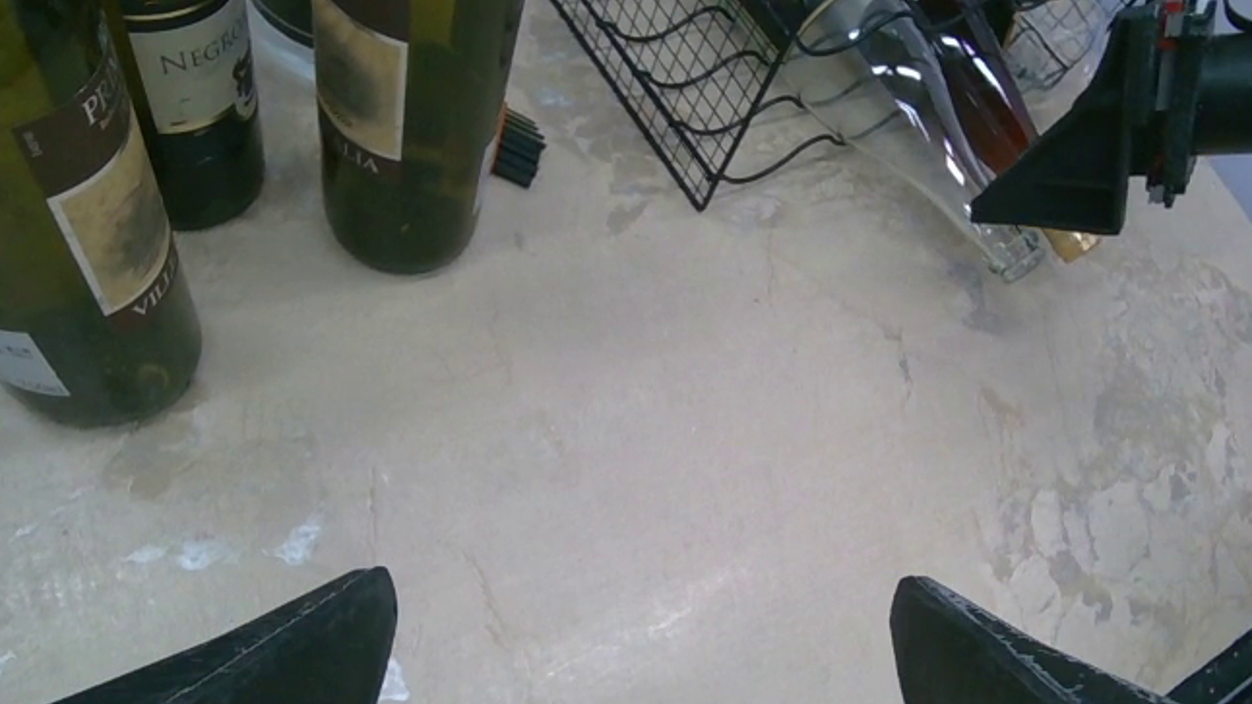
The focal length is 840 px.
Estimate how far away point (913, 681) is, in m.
0.134
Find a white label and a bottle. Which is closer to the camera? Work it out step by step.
White label: at (190, 57), depth: about 30.4 cm
Bottle: at (6, 204), depth: about 21.8 cm
Depths: 21.8 < 30.4
Answer: bottle
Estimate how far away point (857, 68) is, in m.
0.508
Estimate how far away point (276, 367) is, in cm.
37.5
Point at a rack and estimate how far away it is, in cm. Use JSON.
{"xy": [687, 47], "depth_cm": 54.8}
